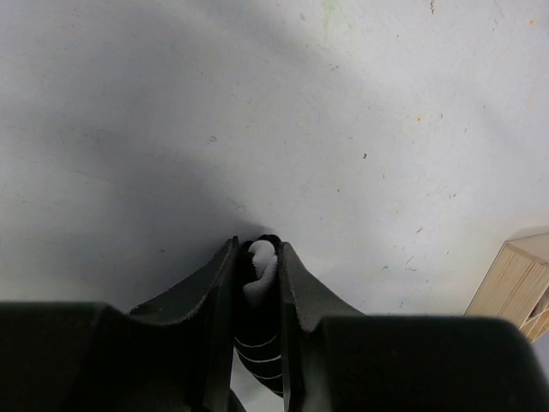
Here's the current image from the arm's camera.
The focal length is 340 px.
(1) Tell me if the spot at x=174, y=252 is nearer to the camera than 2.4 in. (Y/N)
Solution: N.
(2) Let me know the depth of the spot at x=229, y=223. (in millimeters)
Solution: 146 mm.
